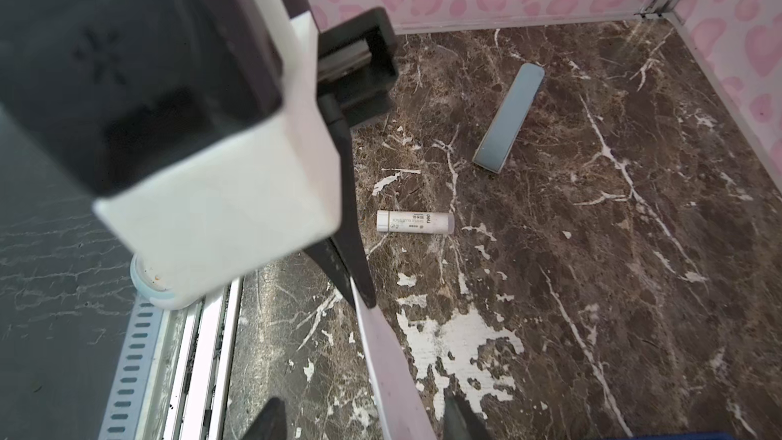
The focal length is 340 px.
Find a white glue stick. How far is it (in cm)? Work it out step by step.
Pixel: (428, 223)
Opposite edges: (376, 220), (454, 223)
Apparent span = √((454 − 376)² + (223 − 220)²) = 78 px
Actual span ≈ 9.7 cm
Distance from the camera = focal length × actual span ÷ apparent span = 340 × 9.7 ÷ 78 = 42.3 cm
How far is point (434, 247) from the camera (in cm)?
42.9
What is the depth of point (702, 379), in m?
0.352
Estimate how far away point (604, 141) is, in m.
0.486
